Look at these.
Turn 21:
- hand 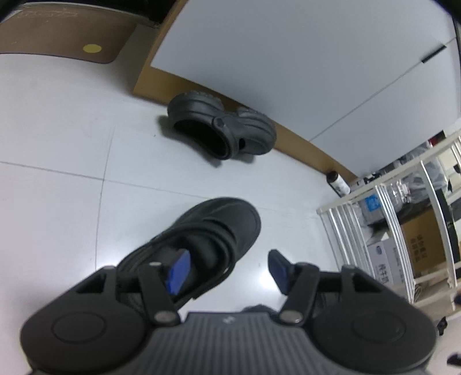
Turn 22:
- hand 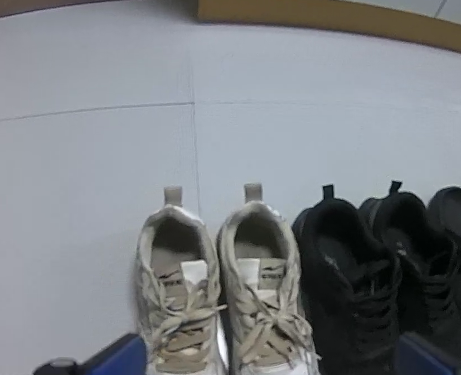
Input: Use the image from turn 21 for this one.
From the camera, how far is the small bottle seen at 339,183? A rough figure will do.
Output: 775 mm or so.
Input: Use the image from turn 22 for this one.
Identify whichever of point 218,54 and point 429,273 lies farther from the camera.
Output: Probably point 218,54.
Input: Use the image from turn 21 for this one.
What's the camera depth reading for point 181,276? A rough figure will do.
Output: That's 116 mm.
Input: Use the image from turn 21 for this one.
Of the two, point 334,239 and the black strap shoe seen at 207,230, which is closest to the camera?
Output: The black strap shoe seen at 207,230, I think.
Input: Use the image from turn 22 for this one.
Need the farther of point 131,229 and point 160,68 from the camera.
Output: That would be point 160,68.
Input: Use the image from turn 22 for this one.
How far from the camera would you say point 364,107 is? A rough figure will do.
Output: 723 mm.
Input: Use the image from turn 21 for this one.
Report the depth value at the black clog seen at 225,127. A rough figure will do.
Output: Somewhere near 385 mm.
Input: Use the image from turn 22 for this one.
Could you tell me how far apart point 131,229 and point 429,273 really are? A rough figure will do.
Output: Somewhere around 412 mm.
